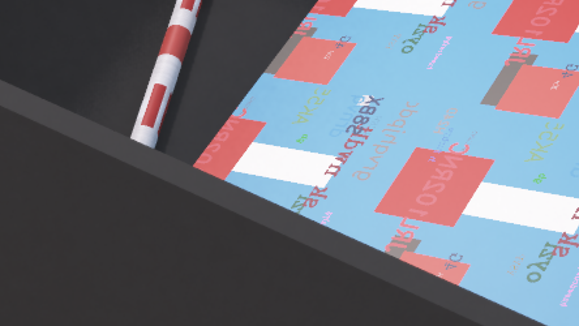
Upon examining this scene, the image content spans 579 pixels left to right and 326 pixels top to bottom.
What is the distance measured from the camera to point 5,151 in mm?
434

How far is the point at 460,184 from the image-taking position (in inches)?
22.49

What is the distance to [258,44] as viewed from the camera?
0.73 m

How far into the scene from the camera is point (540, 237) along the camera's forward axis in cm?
54.2

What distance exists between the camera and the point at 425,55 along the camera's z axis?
0.63 meters

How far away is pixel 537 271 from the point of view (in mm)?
531

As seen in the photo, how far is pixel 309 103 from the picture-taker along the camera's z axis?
2.062ft

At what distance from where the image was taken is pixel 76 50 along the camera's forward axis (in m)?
0.72

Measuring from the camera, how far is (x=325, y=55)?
64.8 centimetres
